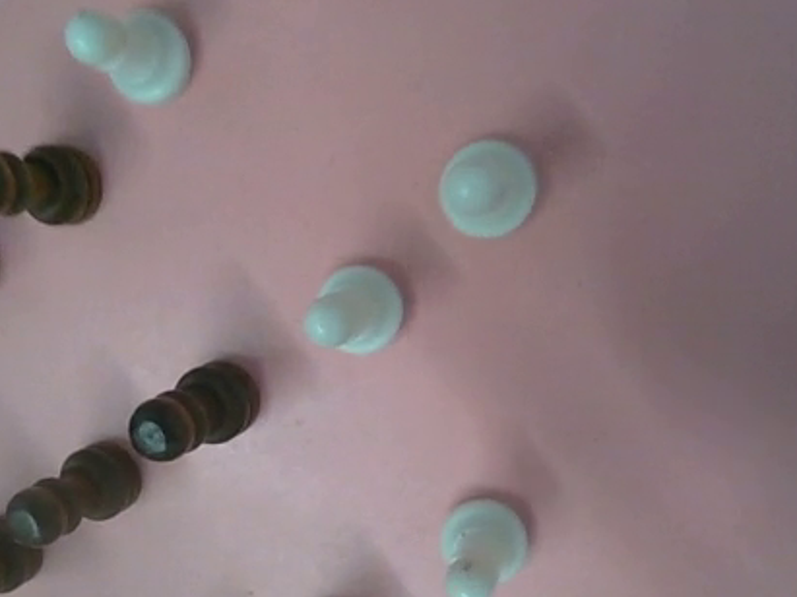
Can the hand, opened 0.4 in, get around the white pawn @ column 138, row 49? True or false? false
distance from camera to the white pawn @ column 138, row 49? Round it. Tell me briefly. 5 in, roughly.
